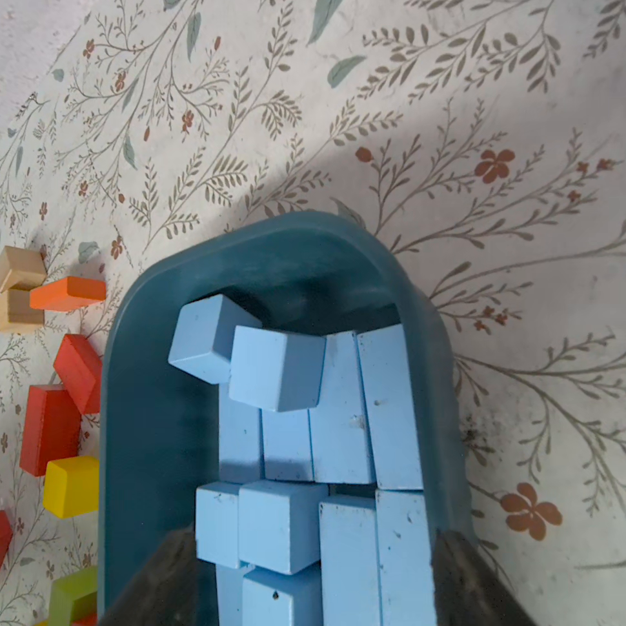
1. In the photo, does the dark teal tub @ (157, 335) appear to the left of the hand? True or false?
true
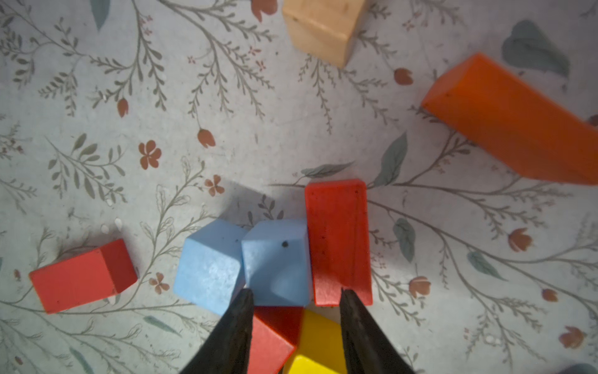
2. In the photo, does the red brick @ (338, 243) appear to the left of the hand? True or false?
false
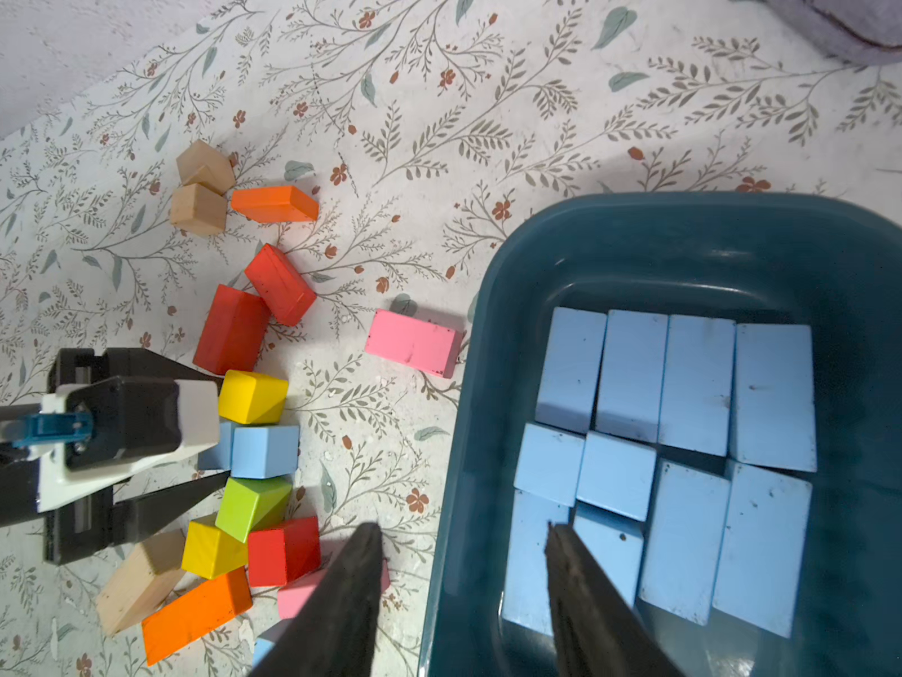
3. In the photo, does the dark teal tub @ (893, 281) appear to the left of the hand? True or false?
false
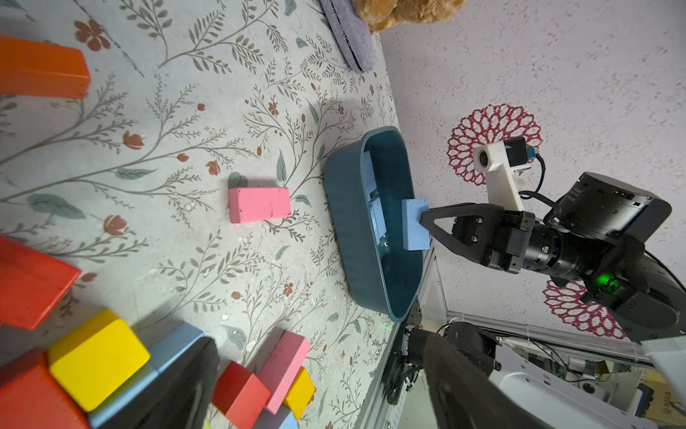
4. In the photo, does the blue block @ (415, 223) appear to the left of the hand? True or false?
false
